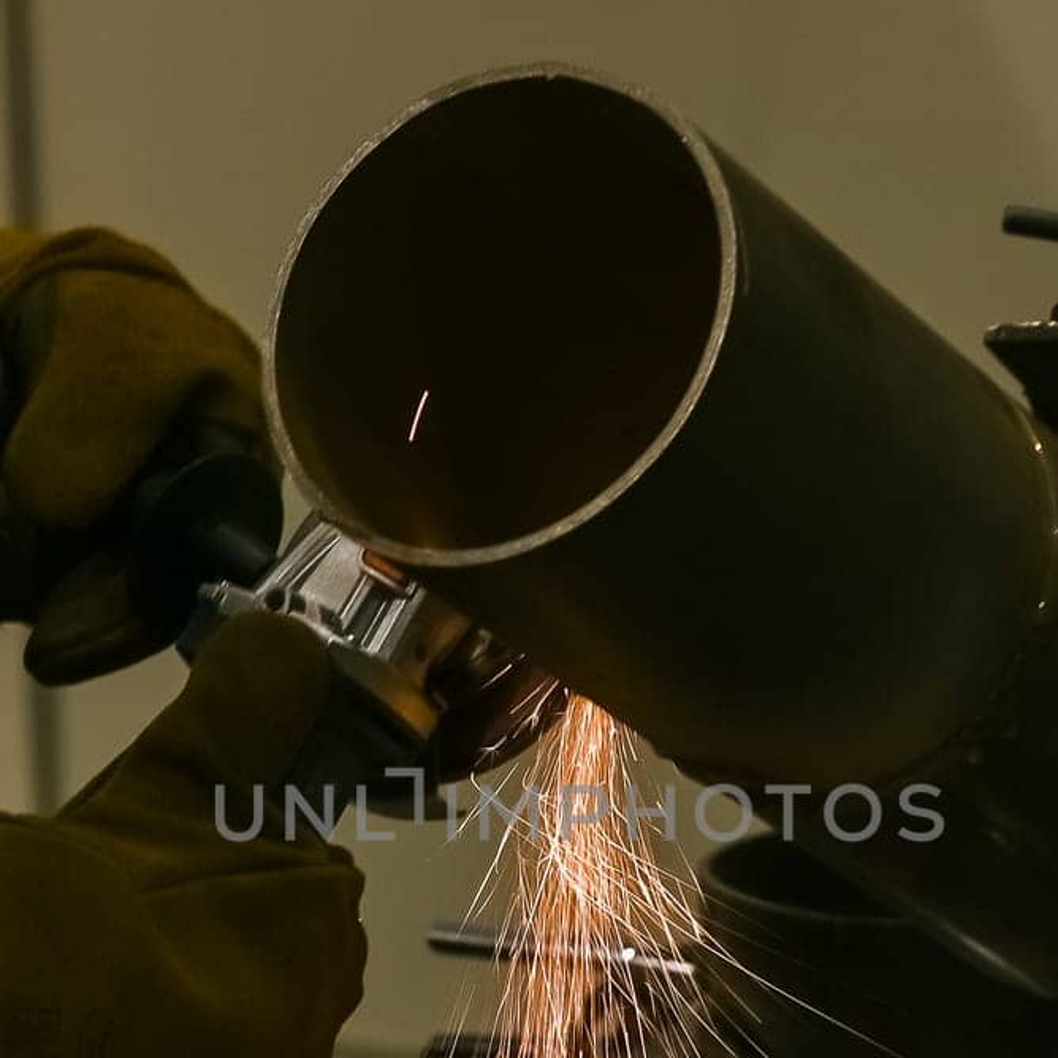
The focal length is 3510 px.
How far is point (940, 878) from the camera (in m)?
1.629
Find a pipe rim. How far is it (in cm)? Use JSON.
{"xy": [648, 453], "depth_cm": 130.5}
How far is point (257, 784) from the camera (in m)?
1.484
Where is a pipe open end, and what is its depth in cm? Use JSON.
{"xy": [501, 311], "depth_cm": 148.9}
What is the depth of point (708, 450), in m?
1.307
